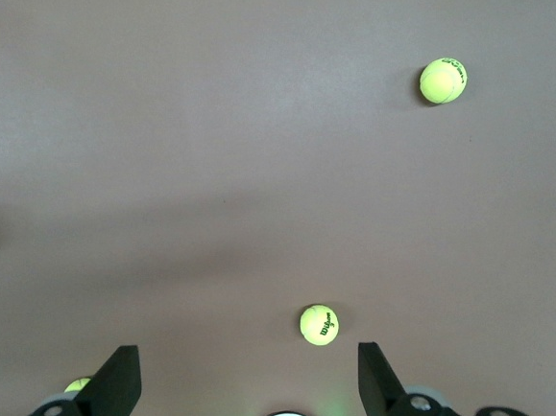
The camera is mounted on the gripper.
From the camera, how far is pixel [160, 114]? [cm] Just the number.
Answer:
61.0
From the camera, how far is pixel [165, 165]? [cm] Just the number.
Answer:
62.7
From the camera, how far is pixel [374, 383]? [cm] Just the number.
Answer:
12.3
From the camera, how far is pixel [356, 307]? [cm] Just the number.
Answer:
69.0
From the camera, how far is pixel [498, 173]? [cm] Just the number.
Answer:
64.5
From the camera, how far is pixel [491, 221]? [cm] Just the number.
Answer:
66.2
